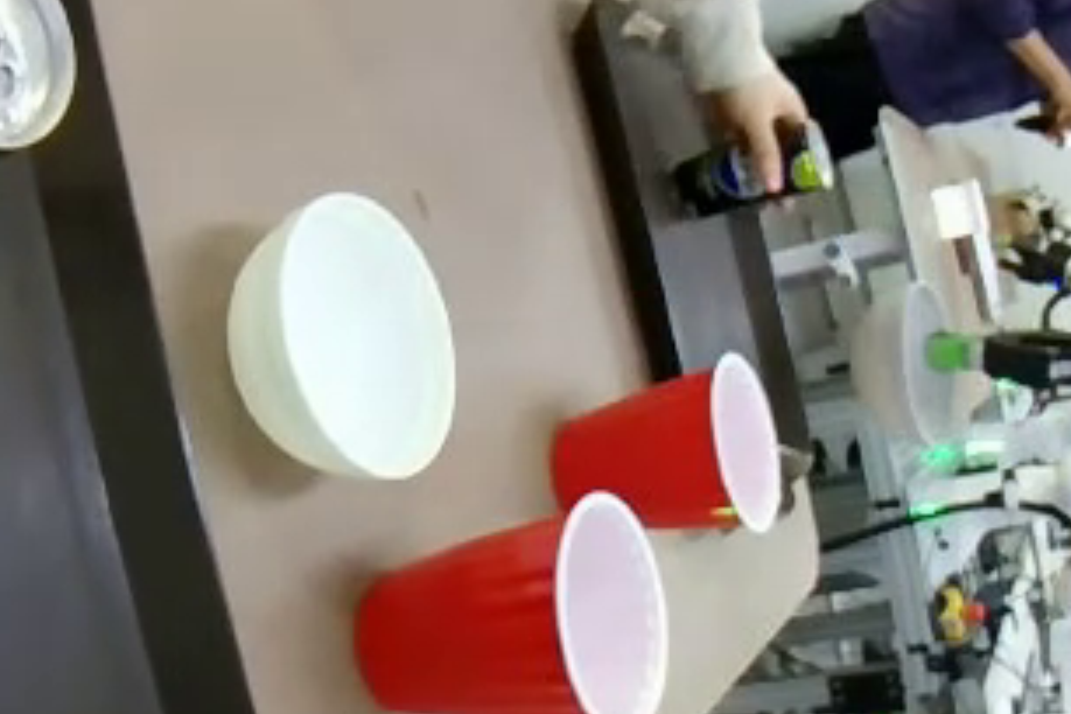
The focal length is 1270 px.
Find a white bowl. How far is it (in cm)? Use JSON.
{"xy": [337, 323], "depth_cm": 47.3}
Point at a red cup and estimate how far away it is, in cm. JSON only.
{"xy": [533, 624], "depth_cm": 45.7}
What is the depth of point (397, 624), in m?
0.508
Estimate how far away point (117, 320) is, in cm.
40.8
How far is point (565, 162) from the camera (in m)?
0.792
